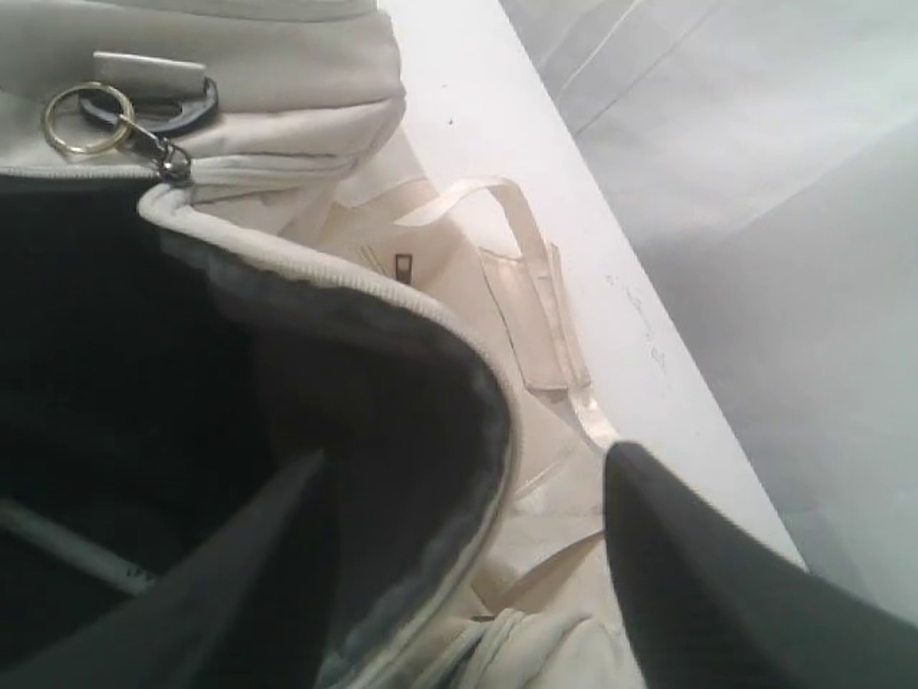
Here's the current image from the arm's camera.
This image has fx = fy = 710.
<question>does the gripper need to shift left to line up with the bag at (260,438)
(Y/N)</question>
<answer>Y</answer>
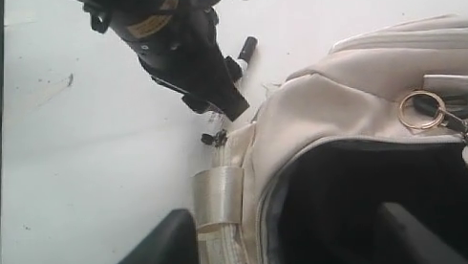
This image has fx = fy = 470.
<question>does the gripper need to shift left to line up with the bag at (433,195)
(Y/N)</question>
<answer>N</answer>
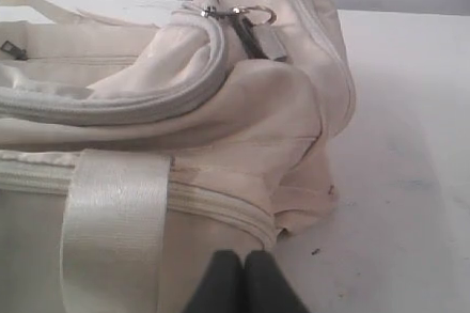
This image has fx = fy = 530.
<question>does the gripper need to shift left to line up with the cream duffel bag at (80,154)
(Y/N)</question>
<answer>Y</answer>
